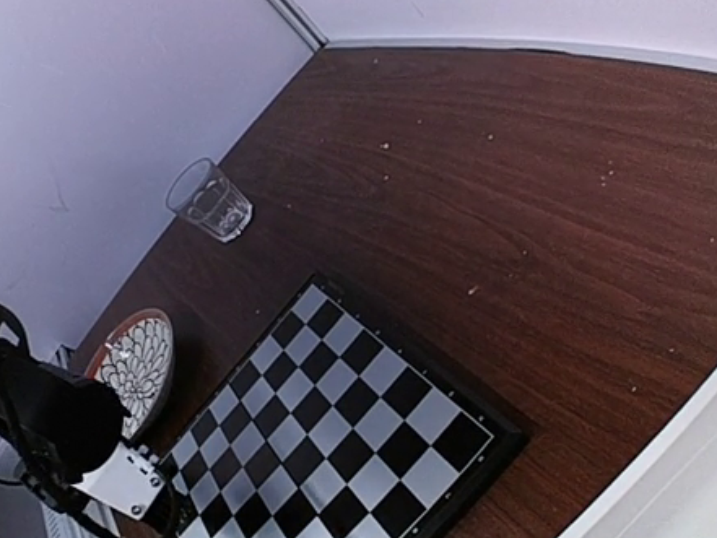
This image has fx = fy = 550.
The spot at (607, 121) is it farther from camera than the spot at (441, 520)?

yep

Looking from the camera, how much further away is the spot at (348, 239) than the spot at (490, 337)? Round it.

16cm

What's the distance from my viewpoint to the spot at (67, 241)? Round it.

83cm

